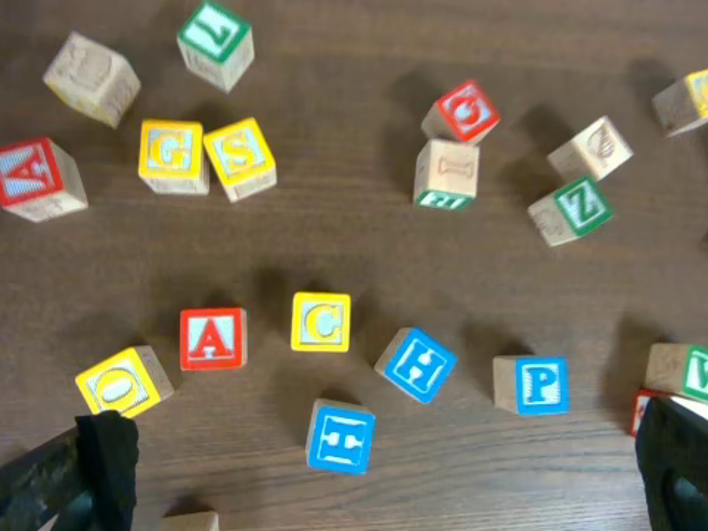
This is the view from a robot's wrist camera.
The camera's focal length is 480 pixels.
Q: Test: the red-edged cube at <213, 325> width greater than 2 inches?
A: No
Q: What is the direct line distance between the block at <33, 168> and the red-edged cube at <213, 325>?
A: Around 4.7 inches
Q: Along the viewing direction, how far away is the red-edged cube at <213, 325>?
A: Around 9.5 inches
